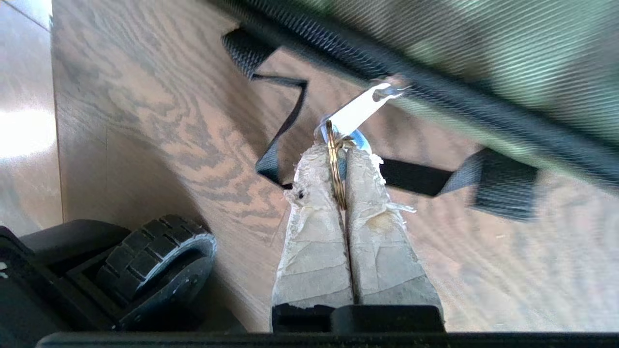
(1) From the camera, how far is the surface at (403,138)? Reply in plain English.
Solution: Maybe 26.8 cm.
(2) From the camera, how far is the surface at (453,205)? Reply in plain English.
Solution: Maybe 26.9 cm.
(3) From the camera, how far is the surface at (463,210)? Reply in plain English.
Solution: Maybe 26.7 cm.
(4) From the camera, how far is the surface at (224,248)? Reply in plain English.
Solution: Maybe 43.7 cm.
